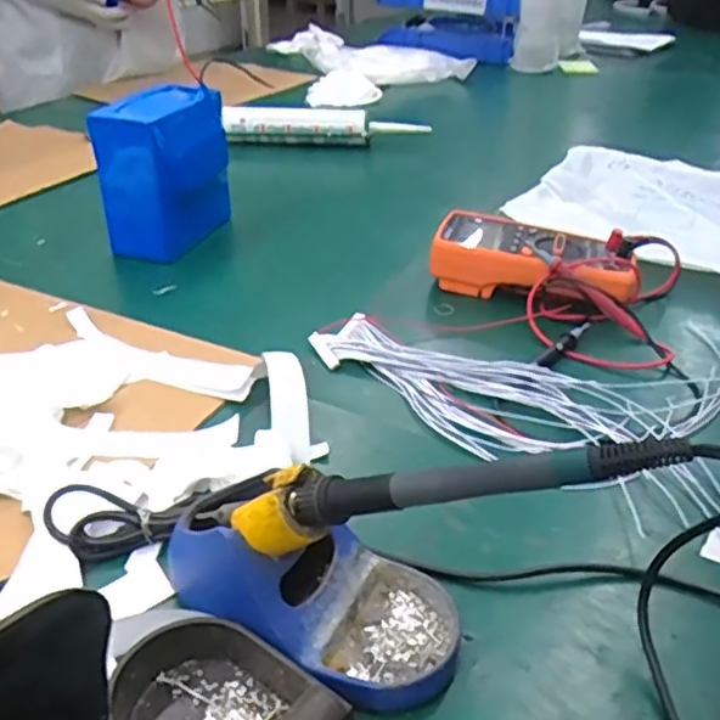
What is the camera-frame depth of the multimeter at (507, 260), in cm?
68.3
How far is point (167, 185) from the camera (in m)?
0.706
